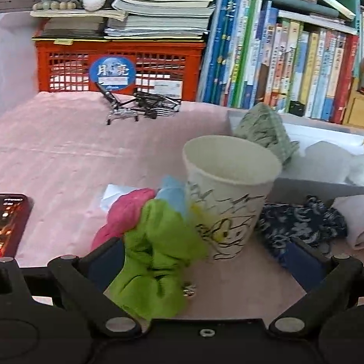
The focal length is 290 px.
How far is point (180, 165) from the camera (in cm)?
37.7
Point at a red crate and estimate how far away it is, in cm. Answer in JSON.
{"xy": [116, 67], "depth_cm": 57.3}
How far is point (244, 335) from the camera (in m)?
0.057
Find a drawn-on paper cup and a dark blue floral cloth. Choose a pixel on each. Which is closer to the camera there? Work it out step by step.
Drawn-on paper cup: pixel (228, 195), depth: about 19.6 cm
Dark blue floral cloth: pixel (298, 227), depth: about 24.9 cm
Compare the depths: 19.6 < 24.9
Closer to the camera: drawn-on paper cup
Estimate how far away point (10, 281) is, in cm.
6.9
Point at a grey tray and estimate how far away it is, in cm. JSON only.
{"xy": [317, 171], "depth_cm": 33.3}
